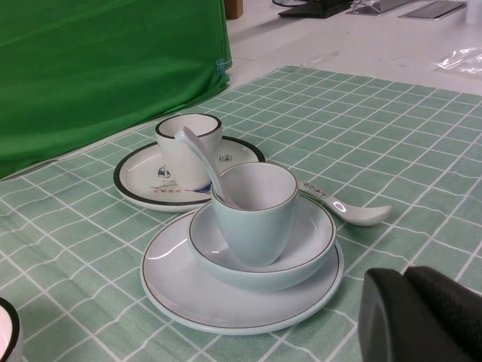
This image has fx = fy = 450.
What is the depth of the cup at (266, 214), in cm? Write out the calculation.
Actual span ≈ 6.6 cm
Edge pixels: (215, 214), (295, 214)
Span in the image = 295 − 215 = 80 px
Depth = focal length × actual span ÷ span in the image = 450 × 6.6 ÷ 80 = 37.1 cm
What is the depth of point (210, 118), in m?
0.537
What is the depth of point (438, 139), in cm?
63.4
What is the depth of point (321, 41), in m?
1.159
